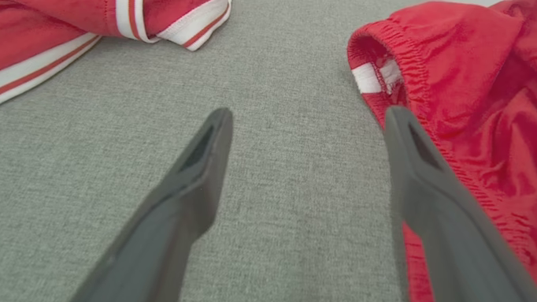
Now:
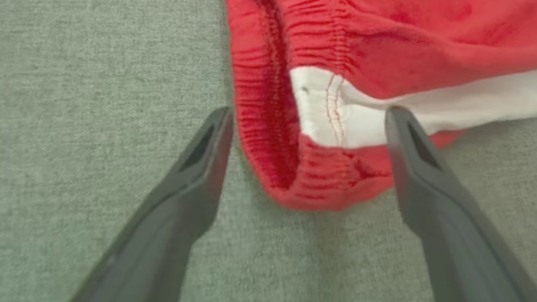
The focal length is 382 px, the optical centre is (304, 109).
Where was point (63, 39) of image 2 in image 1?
[294, 195]
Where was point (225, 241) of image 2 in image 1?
out of view
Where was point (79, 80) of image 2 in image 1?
[307, 233]
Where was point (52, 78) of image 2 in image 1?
[288, 229]
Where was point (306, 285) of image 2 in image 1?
out of view
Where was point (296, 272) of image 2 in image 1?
out of view
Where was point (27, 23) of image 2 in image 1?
[268, 177]
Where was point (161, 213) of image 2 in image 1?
on the gripper
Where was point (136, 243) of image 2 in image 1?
on the gripper
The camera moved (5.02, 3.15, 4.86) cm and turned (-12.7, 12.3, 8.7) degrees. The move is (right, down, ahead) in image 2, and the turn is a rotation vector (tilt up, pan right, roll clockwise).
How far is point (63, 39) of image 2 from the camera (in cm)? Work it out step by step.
Match in image 1: (294, 195)
Lens distortion: small
Without the rotation = (294, 195) rotated by (12.7, -12.3, -8.7) degrees = (218, 117)
Shift in x = 218 - 63 = 155 px
Pixels from centre = 218 - 304 = -86 px
Depth = (focal length * move right - pixels from centre * move ahead) / shift = (382 * 5.02 - (-86) * 4.86) / 155 = (1917.64 - (-417.96)) / 155 = 2335.6 / 155 = 15.1 cm
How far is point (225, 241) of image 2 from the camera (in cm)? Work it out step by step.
Match in image 1: out of view, so can't triangulate
Depth ~ 12.3 cm
